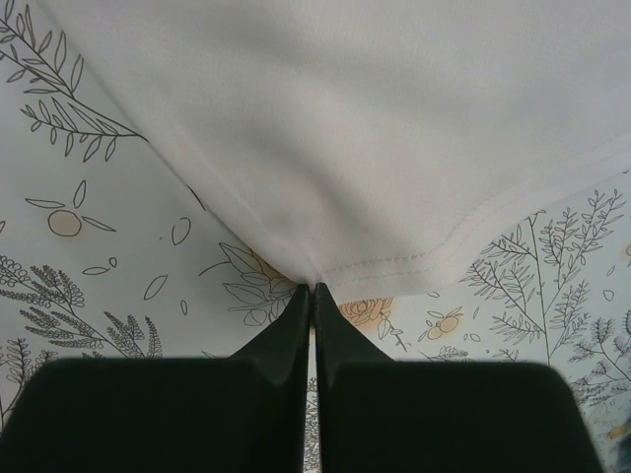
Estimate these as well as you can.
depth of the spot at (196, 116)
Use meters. Somewhere near 0.108 m.
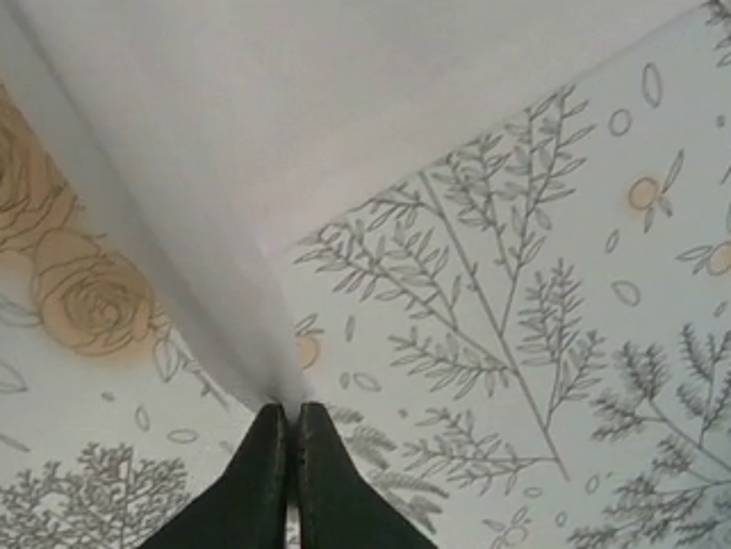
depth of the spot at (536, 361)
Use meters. Somewhere near 0.252 m.
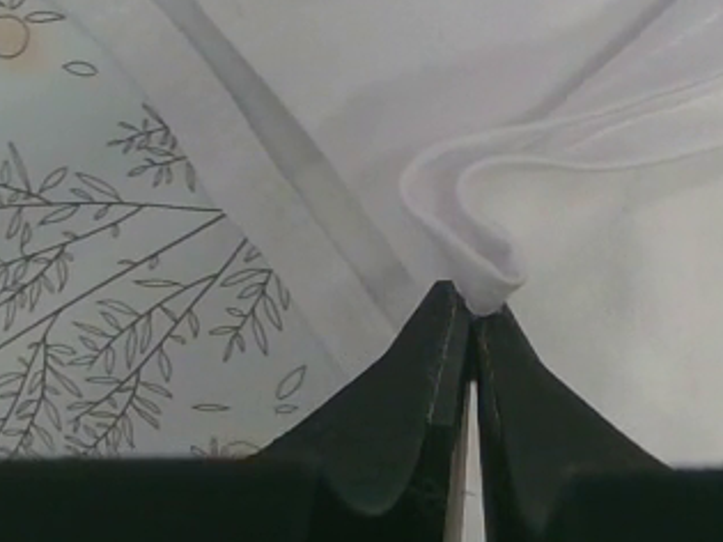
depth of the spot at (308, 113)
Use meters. Somewhere near 0.171 m.
